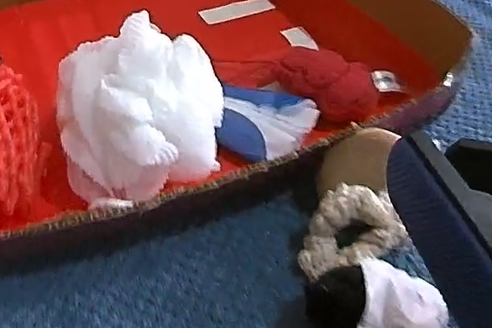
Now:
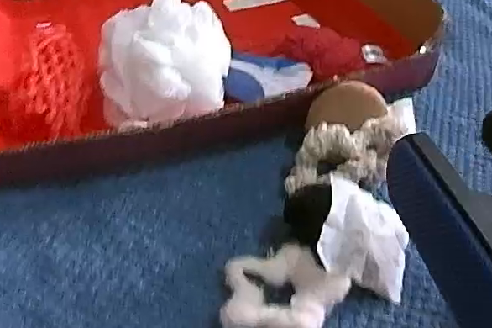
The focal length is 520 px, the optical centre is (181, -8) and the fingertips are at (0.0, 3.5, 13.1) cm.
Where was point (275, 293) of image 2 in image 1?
out of view
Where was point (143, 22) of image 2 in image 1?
[112, 62]
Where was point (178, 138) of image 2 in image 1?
[163, 210]
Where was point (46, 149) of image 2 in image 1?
out of view
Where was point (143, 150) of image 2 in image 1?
[121, 227]
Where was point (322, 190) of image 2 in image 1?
[353, 278]
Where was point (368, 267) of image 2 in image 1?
out of view
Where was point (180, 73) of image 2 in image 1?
[163, 131]
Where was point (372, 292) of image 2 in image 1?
out of view
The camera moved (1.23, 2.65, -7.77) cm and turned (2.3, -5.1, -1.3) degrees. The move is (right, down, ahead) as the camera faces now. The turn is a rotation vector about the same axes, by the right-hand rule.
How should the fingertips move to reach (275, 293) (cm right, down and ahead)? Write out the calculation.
Same point in image 1: out of view, so can't triangulate
Depth by eye ≈ 22.8 cm
Right of the camera ≈ 4.7 cm
Down from the camera ≈ 15.2 cm
From the fingertips = (right, down, depth) − fingertips = (4.7, 15.2, 22.8) − (0.0, 3.5, 13.1) = (4.7, 11.7, 9.7) cm
Between the fingers? no
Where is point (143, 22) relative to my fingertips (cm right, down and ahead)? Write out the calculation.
Same point in image 1: (112, 62)
Lens distortion: small
With the camera's turn undone = (112, 62) rotated by (-2.3, 5.1, 1.3) degrees = (157, 82)
Disparity in y = 82 − 22 = 60 px
Pixels from centre = 82 − (-8) = 90 px
Depth = (focal length × move down − pixels from centre × move ahead) ÷ disparity = (520 × 2.65 − 90 × (-7.77)) ÷ 60 = (1378 − (-699.3)) ÷ 60 = 2077.3 ÷ 60 = 34.6 cm
Right of the camera = (x − centre x) × depth ÷ focal length = (143 − 181) × 34.6 ÷ 520 = -2.5 cm
Down from the camera = (y − centre y) × depth ÷ focal length = (22 − (-8)) × 34.6 ÷ 520 = 2.0 cm
From the fingertips = (right, down, depth) − fingertips = (-2.5, 2.0, 34.6) − (0.0, 3.5, 13.1) = (-2.5, -1.5, 21.5) cm
Between the fingers? no
